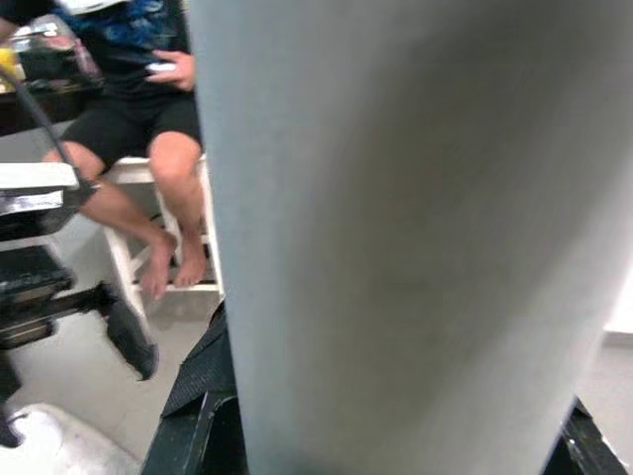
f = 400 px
- estimated depth of the spot at x=612, y=75: 43 mm
- spatial distance the spot at x=207, y=437 to the spot at x=408, y=34: 61 mm
- distance from camera to the spot at x=207, y=437: 60 mm
- distance between the spot at x=369, y=400 and the spot at x=612, y=75: 49 mm
- the spot at x=336, y=252 camera depth: 48 mm
- Distance (the spot at x=369, y=406, the spot at x=336, y=252): 24 mm
